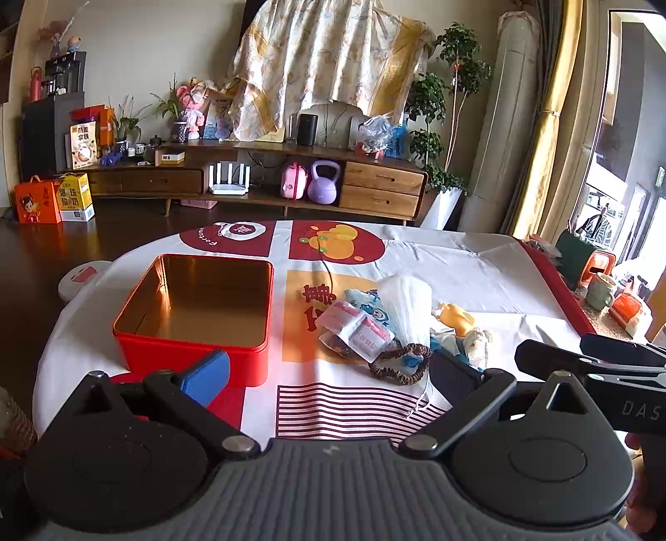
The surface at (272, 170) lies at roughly 201 centimeters from the camera.
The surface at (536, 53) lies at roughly 125 centimeters from the camera.
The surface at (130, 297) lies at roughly 33 centimeters from the camera.
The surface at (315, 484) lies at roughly 5 centimeters from the camera.
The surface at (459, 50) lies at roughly 142 centimeters from the camera.
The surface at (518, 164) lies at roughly 166 centimeters from the camera.
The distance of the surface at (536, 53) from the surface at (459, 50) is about 54 centimeters.
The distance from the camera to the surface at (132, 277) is 46 centimeters.
